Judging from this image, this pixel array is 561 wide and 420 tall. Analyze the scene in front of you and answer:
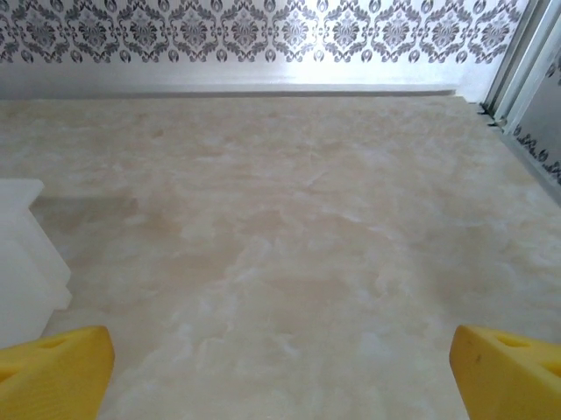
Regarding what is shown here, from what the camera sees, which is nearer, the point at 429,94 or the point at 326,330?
the point at 326,330

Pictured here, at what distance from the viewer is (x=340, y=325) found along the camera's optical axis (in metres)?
0.214

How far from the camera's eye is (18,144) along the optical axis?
13.92 inches

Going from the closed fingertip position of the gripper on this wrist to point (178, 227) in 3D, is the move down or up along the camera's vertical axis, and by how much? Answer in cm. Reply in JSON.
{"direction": "up", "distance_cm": 2.4}

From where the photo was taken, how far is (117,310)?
220mm

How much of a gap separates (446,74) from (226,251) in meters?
0.377

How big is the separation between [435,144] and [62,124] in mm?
409

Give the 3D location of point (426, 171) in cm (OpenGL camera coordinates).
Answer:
(13.9, 4.1, -32.8)

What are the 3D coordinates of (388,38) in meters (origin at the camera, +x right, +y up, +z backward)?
(0.130, 0.211, -0.410)

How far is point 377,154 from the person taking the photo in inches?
13.63

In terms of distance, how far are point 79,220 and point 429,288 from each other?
27.1 cm

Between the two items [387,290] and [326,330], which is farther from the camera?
[387,290]

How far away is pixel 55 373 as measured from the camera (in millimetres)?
71

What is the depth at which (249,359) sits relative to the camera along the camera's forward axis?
0.652ft

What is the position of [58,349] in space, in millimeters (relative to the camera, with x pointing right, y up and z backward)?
(-49, -30, -75)

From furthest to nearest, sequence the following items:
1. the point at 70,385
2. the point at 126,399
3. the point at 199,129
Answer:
the point at 199,129 > the point at 126,399 > the point at 70,385

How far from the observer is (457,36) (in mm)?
410

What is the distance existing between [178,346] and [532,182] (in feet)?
1.093

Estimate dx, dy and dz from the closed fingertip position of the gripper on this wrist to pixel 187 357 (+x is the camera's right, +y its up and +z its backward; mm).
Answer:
(-55, -48, -106)

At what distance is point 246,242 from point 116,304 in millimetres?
98

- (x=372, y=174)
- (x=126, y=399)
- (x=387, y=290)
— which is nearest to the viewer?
(x=126, y=399)

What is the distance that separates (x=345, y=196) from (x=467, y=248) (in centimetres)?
10.3

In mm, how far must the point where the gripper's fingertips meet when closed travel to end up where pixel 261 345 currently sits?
120

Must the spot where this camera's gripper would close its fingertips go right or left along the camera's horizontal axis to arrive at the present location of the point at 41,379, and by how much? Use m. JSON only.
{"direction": "left", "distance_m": 0.048}

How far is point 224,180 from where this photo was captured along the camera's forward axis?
1.032 ft

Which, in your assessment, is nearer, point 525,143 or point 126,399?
point 126,399

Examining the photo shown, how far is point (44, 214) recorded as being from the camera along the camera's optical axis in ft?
0.923
